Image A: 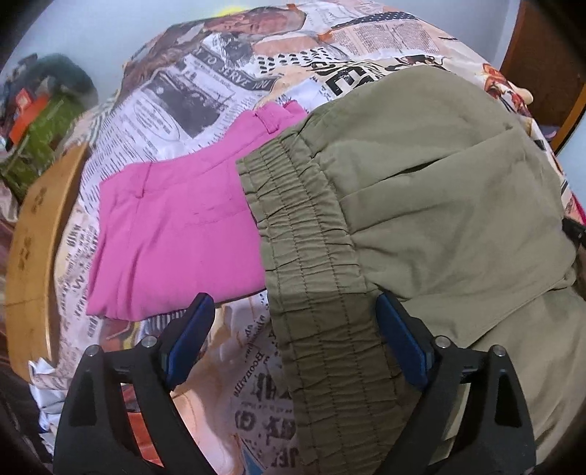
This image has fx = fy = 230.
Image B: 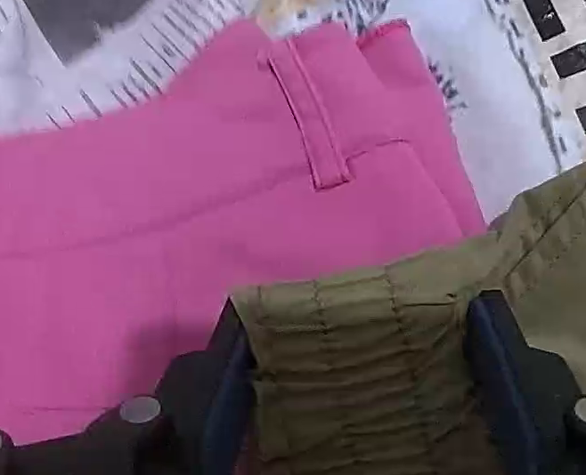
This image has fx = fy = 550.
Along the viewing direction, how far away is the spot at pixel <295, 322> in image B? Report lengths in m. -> 0.113 m.
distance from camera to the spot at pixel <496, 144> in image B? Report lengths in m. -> 0.142 m.
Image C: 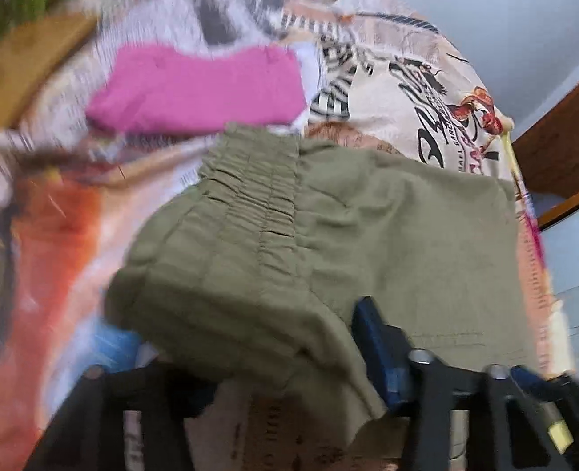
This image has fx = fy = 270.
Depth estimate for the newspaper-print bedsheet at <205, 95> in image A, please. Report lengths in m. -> 0.268 m.
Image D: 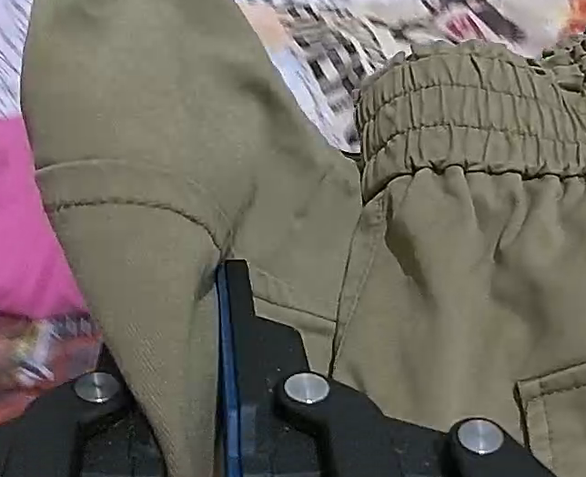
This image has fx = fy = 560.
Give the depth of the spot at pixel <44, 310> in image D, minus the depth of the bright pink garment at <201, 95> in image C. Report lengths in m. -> 0.061 m.
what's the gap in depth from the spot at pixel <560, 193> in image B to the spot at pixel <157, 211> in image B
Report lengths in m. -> 0.053 m.
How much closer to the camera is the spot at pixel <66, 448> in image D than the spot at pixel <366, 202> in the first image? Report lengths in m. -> 0.036 m.
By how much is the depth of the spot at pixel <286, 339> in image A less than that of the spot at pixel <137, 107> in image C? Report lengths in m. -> 0.139 m.
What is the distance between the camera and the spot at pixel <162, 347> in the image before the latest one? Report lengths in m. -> 0.072 m.
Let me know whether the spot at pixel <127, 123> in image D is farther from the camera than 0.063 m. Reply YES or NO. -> YES.
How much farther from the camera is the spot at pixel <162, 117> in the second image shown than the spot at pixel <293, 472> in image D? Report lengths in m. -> 0.100 m.
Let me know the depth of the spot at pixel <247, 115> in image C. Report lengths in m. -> 0.254 m.
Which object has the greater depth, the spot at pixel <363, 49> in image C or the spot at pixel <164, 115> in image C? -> The spot at pixel <363, 49> in image C.
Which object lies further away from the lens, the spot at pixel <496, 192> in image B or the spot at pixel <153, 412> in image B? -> The spot at pixel <496, 192> in image B.
